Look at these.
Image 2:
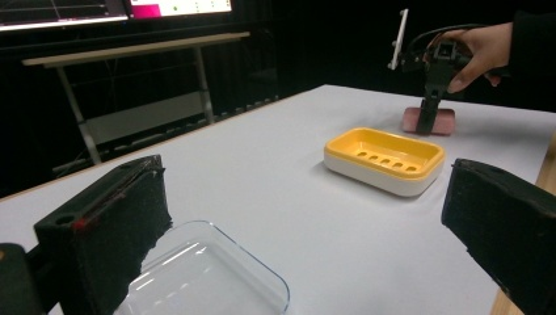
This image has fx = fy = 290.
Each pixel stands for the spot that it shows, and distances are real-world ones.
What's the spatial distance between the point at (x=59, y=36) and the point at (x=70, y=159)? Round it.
74 cm
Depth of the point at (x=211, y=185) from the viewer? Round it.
38 cm
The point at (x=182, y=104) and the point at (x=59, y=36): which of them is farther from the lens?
the point at (x=182, y=104)
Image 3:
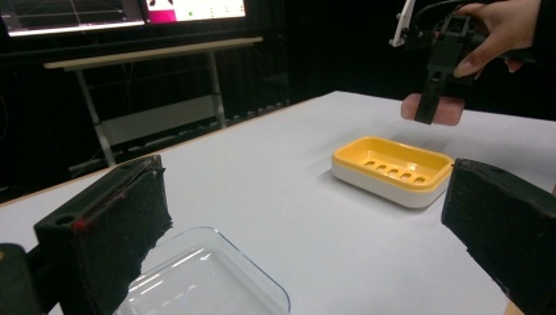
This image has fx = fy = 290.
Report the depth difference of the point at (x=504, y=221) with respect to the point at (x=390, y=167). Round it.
-31 cm
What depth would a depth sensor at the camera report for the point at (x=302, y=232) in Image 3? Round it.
29 cm
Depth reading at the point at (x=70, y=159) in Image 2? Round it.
174 cm
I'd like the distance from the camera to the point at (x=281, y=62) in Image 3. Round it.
248 cm
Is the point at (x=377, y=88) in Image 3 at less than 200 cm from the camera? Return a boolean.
true
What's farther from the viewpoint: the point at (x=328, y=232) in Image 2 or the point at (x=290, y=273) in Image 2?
the point at (x=328, y=232) in Image 2
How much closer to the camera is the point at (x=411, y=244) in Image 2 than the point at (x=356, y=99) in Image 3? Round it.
48 cm
